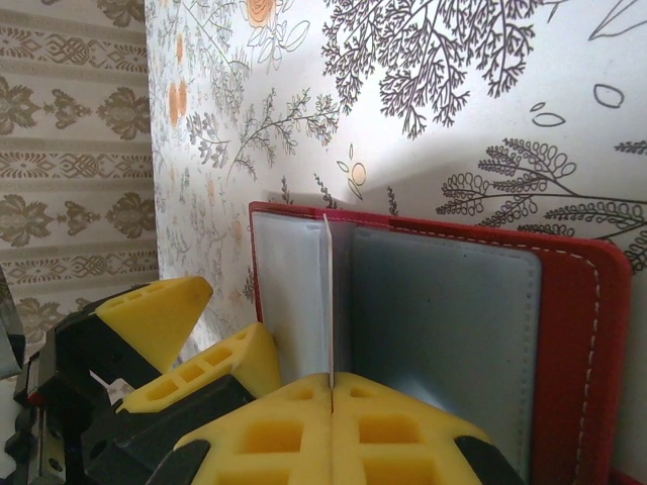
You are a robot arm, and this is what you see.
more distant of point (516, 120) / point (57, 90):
point (57, 90)
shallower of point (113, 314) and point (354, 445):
point (354, 445)
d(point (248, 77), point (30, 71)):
0.43 meters
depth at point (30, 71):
0.47 meters
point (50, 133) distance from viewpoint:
0.49 meters
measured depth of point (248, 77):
0.20 meters
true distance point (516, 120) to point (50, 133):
0.58 meters
